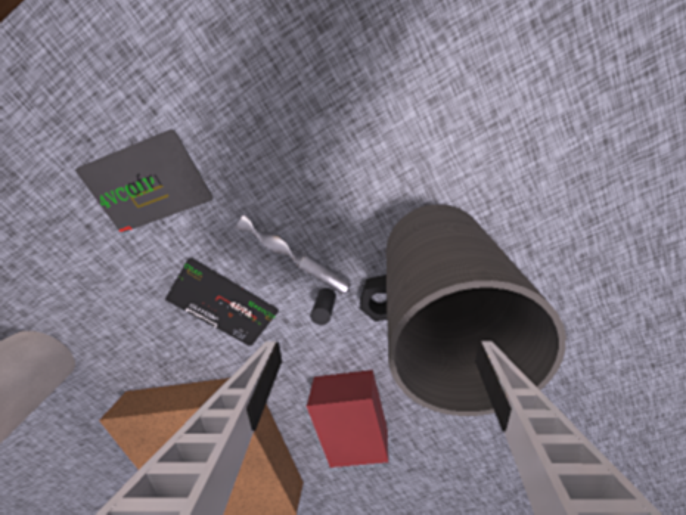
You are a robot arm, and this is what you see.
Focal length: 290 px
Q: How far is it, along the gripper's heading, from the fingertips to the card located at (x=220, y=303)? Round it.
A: ~11 centimeters
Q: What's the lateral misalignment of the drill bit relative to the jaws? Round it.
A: 6 centimeters left
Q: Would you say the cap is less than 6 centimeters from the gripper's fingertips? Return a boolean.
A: false
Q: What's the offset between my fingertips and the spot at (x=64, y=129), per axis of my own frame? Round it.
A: 22 centimeters left, 8 centimeters up, 12 centimeters forward
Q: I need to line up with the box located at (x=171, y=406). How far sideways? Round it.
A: 19 centimeters left
